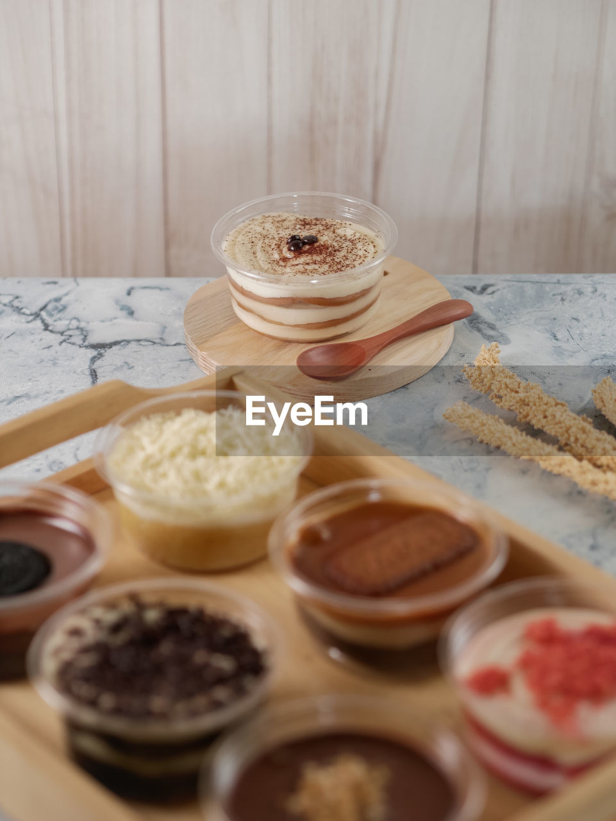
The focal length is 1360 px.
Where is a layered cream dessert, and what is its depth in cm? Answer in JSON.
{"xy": [202, 484], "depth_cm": 61.6}
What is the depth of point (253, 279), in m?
0.834
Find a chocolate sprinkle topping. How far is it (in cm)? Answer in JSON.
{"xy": [161, 662], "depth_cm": 52.0}
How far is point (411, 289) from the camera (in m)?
0.940
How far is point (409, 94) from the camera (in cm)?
105.6
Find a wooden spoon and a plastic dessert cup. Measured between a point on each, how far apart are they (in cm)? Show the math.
Wooden spoon: pixel (371, 346), depth ≈ 84.4 cm
Plastic dessert cup: pixel (166, 734), depth ≈ 49.0 cm
Gap across the image ≈ 18.1 cm
Depth gap = 84.4 − 49.0 = 35.4 cm
Distance = √(gap across the image² + depth gap²) = √(18.1² + 35.4²) = 39.8 cm
